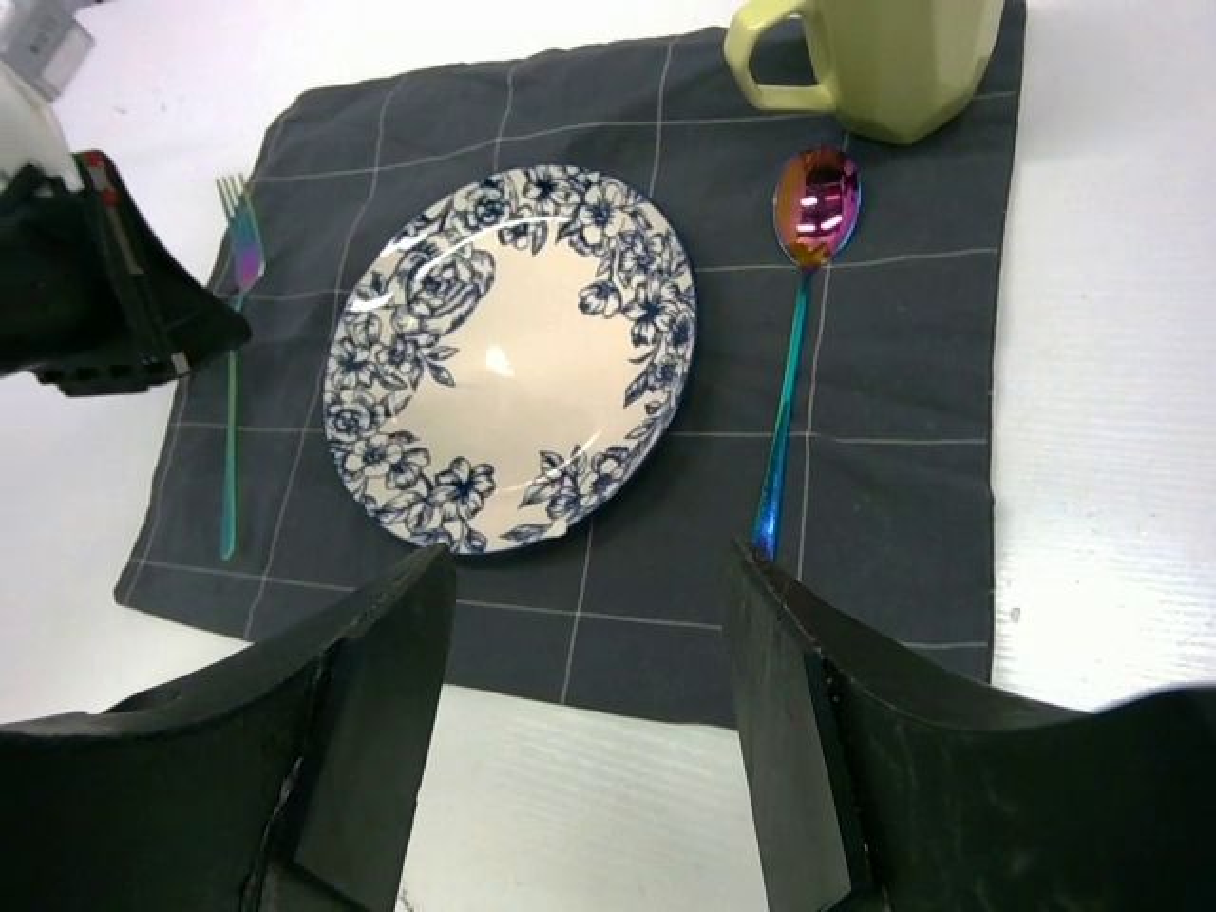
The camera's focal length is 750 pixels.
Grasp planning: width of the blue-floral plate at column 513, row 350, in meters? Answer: 0.211 meters.
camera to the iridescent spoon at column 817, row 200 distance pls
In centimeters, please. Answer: 34.1 centimeters.
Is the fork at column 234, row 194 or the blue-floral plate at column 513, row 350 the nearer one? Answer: The blue-floral plate.
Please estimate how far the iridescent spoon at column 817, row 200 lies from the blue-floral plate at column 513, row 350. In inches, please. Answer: 6.6 inches.
